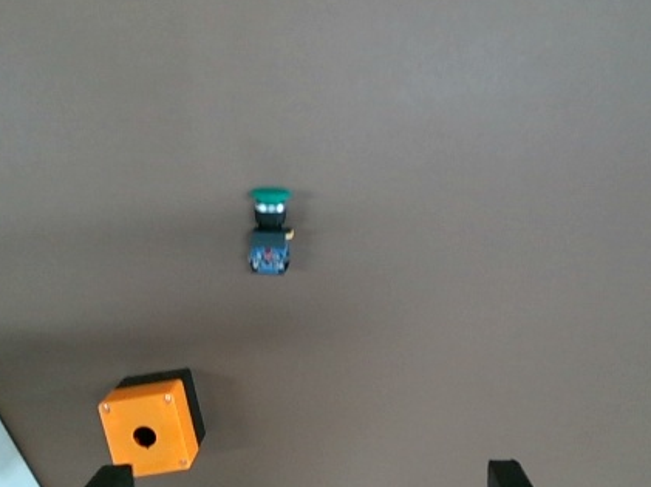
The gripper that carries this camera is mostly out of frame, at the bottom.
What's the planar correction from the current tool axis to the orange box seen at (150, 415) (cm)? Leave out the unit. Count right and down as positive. (-17.2, 13.5)
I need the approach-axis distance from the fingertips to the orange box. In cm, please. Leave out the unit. 38.0
